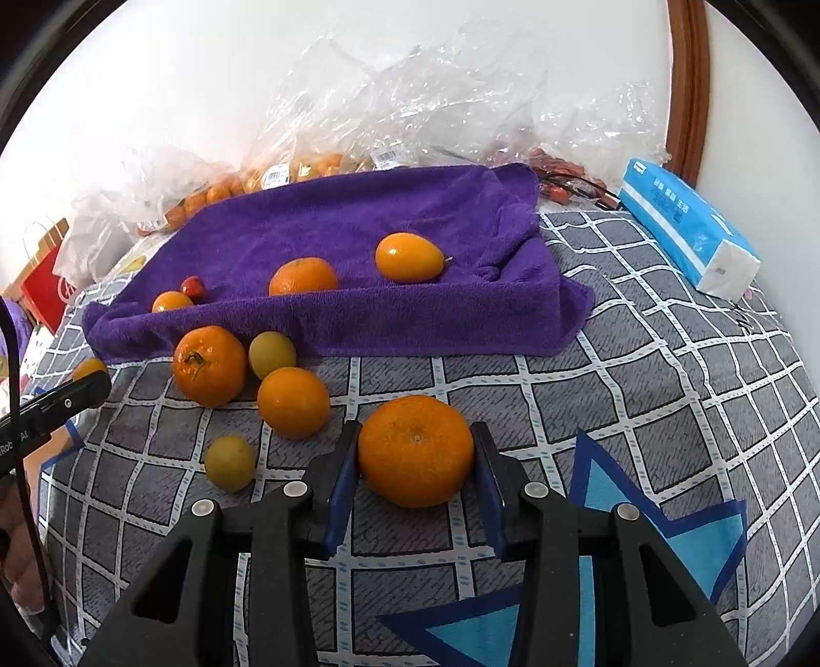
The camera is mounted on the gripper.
Depth estimate for the large orange seen at (416, 452), please.
Somewhere near 9.1 centimeters.

How wide does the hand have to open to take the large orange seen at (416, 452)?
Just about 3.7 centimeters.

I'm wondering how far the purple towel seen at (502, 295) is from the yellow-green fruit seen at (229, 457).
Just about 14.0 centimeters.

Along the viewing direction, how far away is the purple towel seen at (502, 295)?
It's 14.1 centimeters away.

